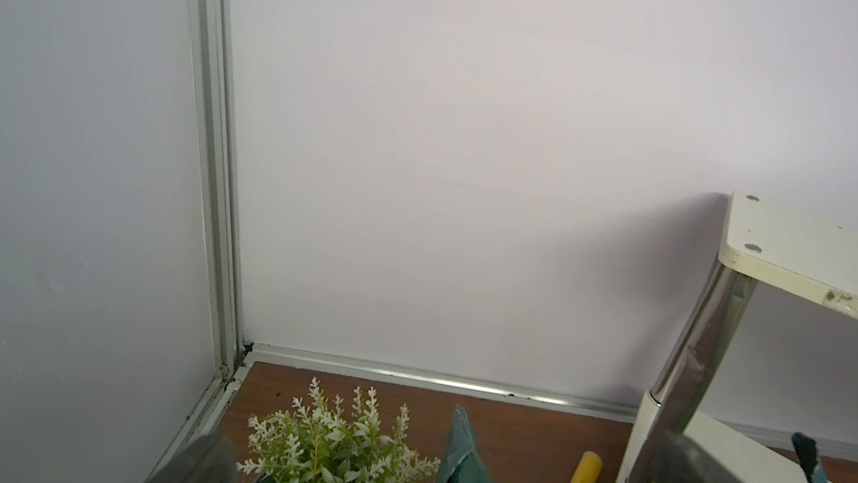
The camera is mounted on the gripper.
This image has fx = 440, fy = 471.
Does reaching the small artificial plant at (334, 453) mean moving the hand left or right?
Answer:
left
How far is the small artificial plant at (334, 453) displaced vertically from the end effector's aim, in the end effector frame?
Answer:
21.9cm down
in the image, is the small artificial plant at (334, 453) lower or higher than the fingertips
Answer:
lower
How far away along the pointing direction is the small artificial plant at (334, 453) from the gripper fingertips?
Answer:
13.9cm
